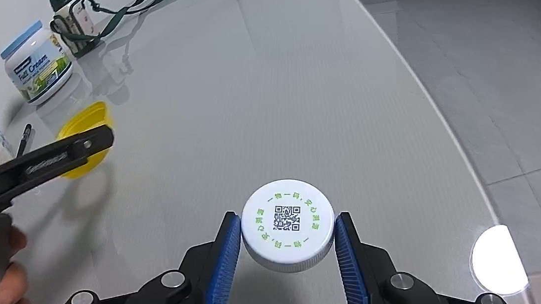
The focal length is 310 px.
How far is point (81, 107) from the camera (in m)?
0.42
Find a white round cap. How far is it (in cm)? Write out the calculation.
Pixel: (288, 231)
Opposite edges: (241, 226), (334, 226)
Apparent size = 334 − 241 = 93 px
Actual size ≈ 3.6 cm
Distance from the camera = focal length × actual size ÷ apparent size = 310 × 3.6 ÷ 93 = 12.0 cm
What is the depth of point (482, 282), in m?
0.13
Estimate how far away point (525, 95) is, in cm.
113.4
